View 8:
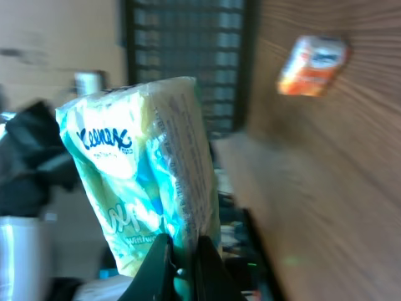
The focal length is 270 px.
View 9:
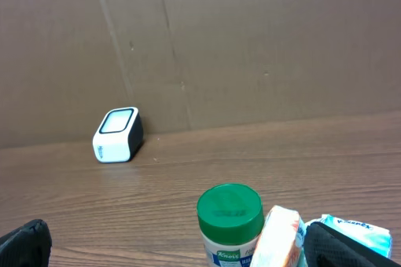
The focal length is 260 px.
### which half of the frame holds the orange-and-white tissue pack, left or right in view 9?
right

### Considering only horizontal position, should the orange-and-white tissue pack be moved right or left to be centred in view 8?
left

